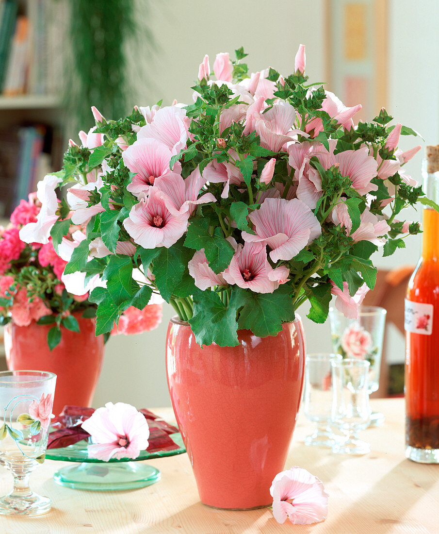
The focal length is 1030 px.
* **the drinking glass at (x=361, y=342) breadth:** 9 centimetres
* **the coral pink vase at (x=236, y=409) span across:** 15 centimetres
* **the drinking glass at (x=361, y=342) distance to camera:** 175 centimetres
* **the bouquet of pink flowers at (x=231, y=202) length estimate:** 47 centimetres
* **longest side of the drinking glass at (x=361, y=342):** 20 centimetres
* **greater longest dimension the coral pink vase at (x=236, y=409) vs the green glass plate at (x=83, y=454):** the coral pink vase
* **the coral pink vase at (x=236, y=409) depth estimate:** 128 centimetres
